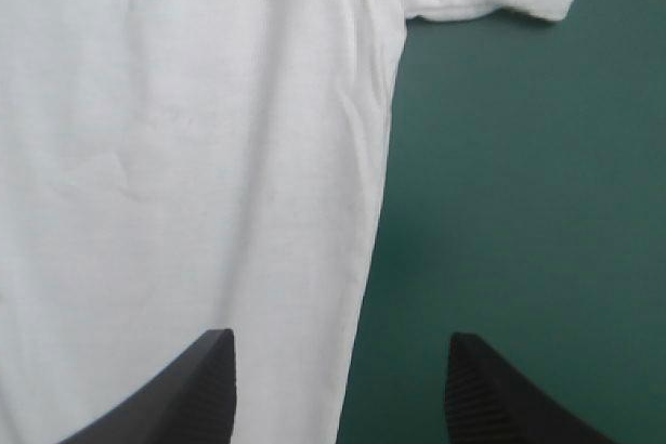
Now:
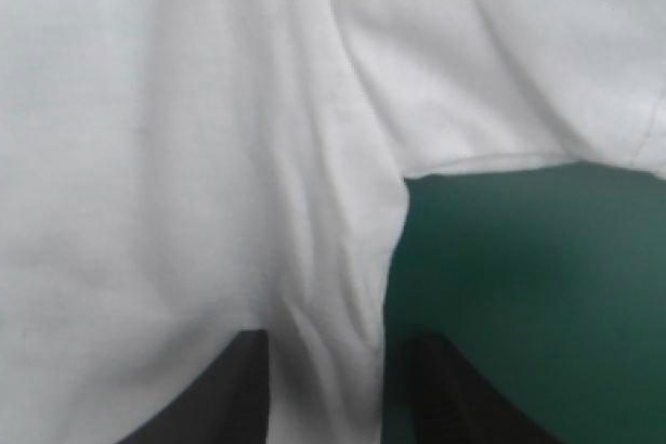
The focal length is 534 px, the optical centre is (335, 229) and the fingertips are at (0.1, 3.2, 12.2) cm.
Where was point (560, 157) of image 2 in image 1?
[483, 7]
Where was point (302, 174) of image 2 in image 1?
[352, 9]
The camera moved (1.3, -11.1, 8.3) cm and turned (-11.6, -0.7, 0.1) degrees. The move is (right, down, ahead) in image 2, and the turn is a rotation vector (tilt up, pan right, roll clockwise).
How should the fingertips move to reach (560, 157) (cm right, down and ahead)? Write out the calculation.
In image 1: (483, 7)
Lens distortion: small
Without the rotation = (483, 7) rotated by (11.6, 0.7, -0.1) degrees = (507, -135)
Parallax in y = -135 - 157 = -292 px
Pixels from centre = -135 - 229 = -364 px
Depth = (focal length × move down - pixels from centre × move ahead) / parallax = (534 × (-11.1) - (-364) × 8.3) / (-292) = (-5927.4 - (-3021.2)) / (-292) = -2906.2 / (-292) = 10.0 cm
Right of the camera = (x - centre x) × depth / focal length = (560 - 335) × 10.0 / 534 = 4.2 cm
Down from the camera = (y - centre y) × depth / focal length = (157 - 229) × 10.0 / 534 = -1.3 cm
From the fingertips = (right, down, depth) - fingertips = (4.2, -1.3, 10.0) - (0.1, 3.2, 12.2) = (4.1, -4.5, -2.2) cm
Between the fingers? no
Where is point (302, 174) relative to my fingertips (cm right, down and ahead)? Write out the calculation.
In image 1: (352, 9)
Lens distortion: small
Without the rotation = (352, 9) rotated by (11.6, 0.7, -0.1) degrees = (360, -131)
Parallax in y = -131 - 174 = -305 px
Pixels from centre = -131 - 229 = -360 px
Depth = (focal length × move down - pixels from centre × move ahead) / parallax = (534 × (-11.1) - (-360) × 8.3) / (-305) = (-5927.4 - (-2988)) / (-305) = -2939.4 / (-305) = 9.6 cm
Right of the camera = (x - centre x) × depth / focal length = (302 - 335) × 9.6 / 534 = -0.6 cm
Down from the camera = (y - centre y) × depth / focal length = (174 - 229) × 9.6 / 534 = -1.0 cm
From the fingertips = (right, down, depth) - fingertips = (-0.6, -1.0, 9.6) - (0.1, 3.2, 12.2) = (-0.7, -4.2, -2.6) cm
Between the fingers? no
